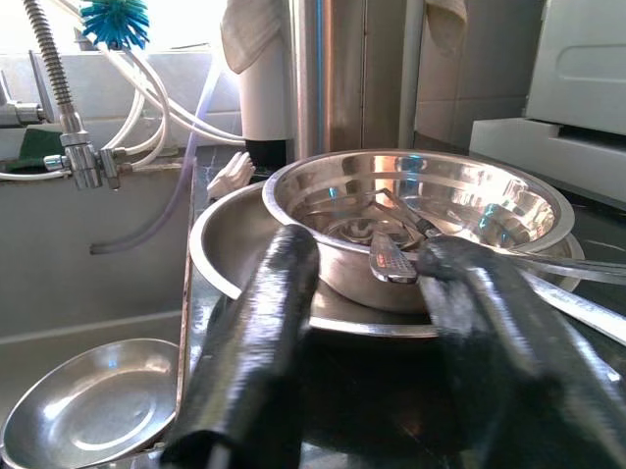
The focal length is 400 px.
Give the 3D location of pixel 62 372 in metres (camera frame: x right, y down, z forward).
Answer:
(-0.296, 0.163, 0.460)

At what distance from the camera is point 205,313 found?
18.9cm

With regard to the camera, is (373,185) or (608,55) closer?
(373,185)

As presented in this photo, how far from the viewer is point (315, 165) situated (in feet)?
0.79

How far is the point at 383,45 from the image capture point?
0.31m

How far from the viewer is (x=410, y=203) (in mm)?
247

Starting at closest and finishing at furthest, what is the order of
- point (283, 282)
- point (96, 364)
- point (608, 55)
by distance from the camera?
1. point (283, 282)
2. point (608, 55)
3. point (96, 364)

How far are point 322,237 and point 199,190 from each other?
247 mm

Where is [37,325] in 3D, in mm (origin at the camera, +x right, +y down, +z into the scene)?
(-378, 125, 534)

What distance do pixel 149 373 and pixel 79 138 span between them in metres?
0.27

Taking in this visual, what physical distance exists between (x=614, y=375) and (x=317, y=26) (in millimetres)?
305

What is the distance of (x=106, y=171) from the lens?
376 mm

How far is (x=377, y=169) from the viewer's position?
264 millimetres

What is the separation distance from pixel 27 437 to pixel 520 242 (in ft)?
1.58

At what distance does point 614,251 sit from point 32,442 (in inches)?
21.17

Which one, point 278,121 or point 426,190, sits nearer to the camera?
point 426,190

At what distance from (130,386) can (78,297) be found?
0.531 feet

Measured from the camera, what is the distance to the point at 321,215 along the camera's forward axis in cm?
23.5

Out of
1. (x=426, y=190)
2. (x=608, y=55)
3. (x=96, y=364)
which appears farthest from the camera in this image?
(x=96, y=364)

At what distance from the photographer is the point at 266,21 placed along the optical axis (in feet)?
1.25

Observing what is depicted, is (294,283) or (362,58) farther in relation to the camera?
(362,58)

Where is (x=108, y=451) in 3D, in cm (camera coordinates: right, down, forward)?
(-19.9, 21.1, 37.9)

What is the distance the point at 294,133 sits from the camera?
357 mm
